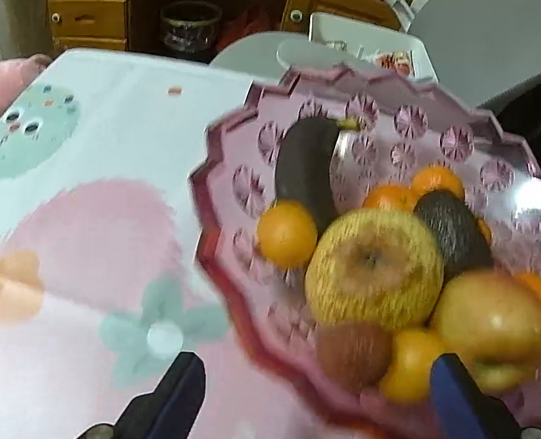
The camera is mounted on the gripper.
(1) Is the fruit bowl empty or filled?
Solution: Filled with fruit
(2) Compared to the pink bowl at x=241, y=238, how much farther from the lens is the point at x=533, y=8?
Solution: 20.6 cm
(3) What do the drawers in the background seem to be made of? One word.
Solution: Wood
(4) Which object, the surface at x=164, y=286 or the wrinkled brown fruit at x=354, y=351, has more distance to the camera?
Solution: The surface at x=164, y=286
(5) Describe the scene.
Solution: A pink, scalloped-edged bowl holding assorted fruit sits on a pale surface with a flower pattern. The fruit includes a large yellow one, several small orange ones and some dark or brown ones. Dark gripper tips show at the bottom edge, and wooden furniture is visible in the background.
